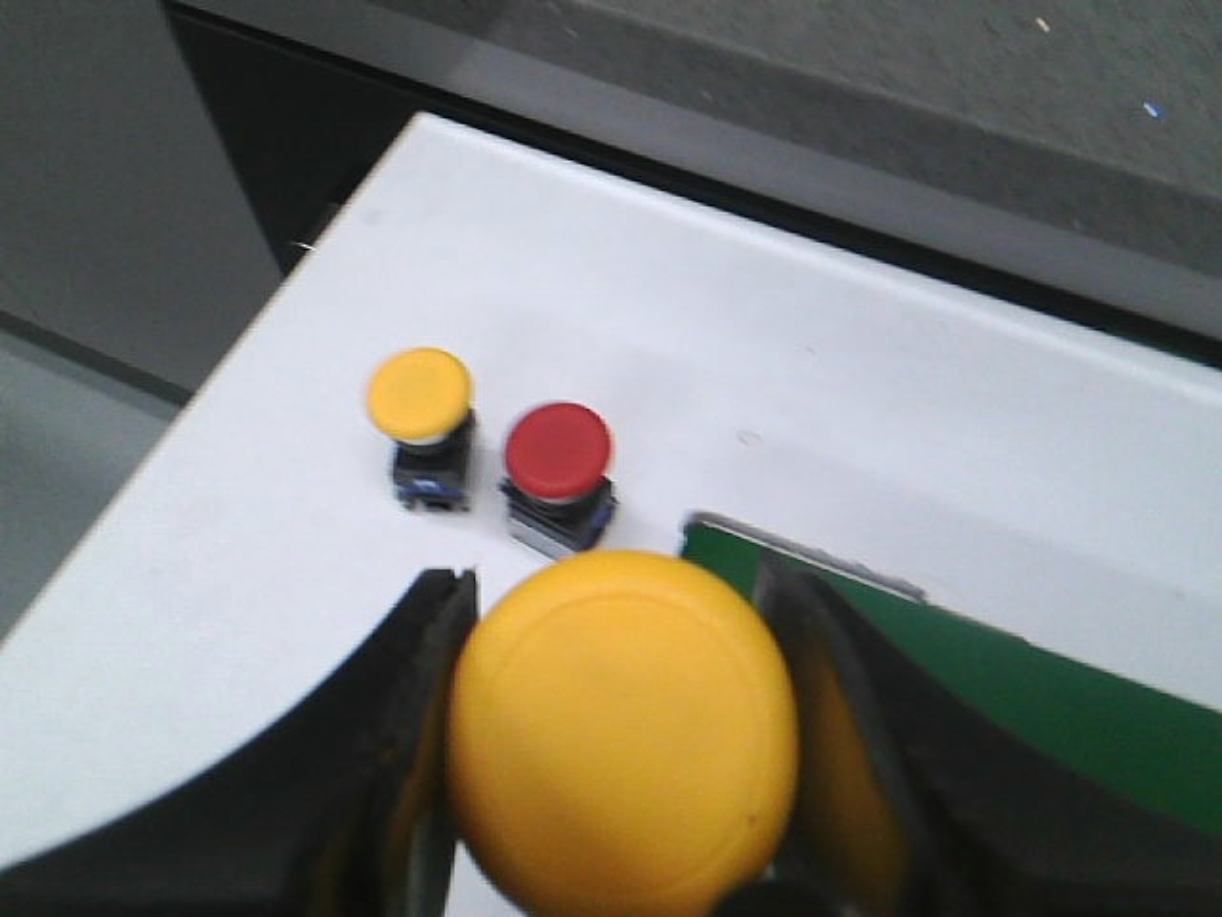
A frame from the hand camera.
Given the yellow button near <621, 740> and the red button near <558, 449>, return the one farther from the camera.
red button
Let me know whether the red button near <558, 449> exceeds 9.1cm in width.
Nope
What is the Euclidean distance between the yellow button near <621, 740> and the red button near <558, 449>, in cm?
23.4
